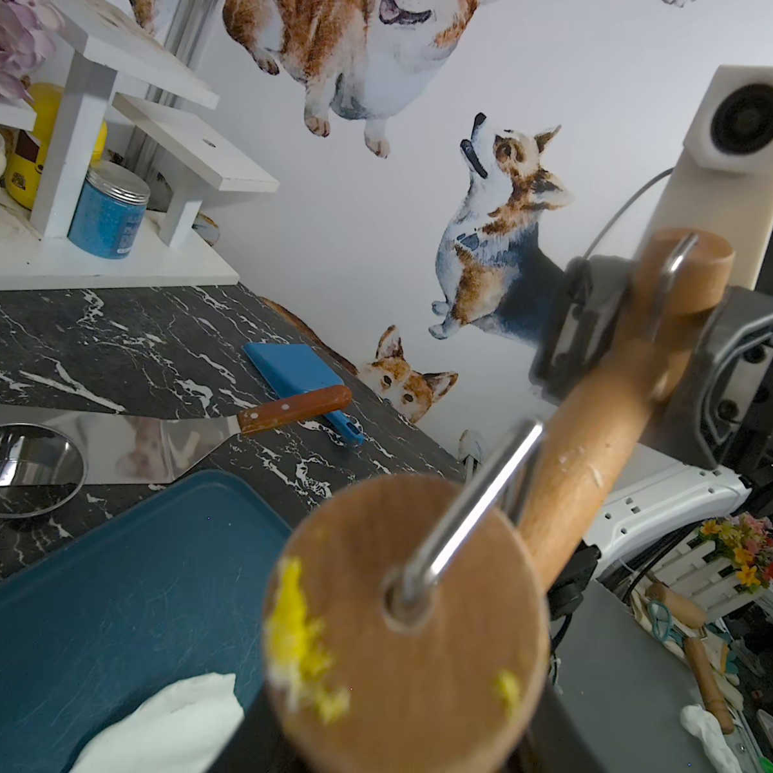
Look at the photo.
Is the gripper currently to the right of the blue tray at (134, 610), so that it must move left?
yep
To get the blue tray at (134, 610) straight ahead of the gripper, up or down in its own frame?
down
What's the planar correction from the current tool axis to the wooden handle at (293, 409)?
140 mm to the left, 176 mm down
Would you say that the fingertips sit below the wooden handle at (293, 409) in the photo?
yep
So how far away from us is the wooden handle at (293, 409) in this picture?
about 515 mm
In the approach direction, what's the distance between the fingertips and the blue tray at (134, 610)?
about 128 mm
